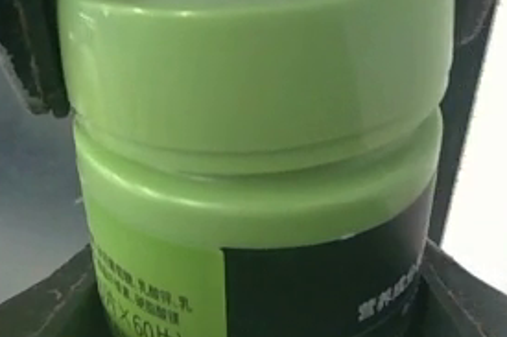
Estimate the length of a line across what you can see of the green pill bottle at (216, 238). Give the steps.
Real span ≈ 4.5 cm
Edges: (93, 238), (424, 238)
Apparent span = 424 - 93 = 331 px
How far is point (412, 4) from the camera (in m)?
0.077
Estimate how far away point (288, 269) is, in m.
0.087
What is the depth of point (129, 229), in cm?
8.9
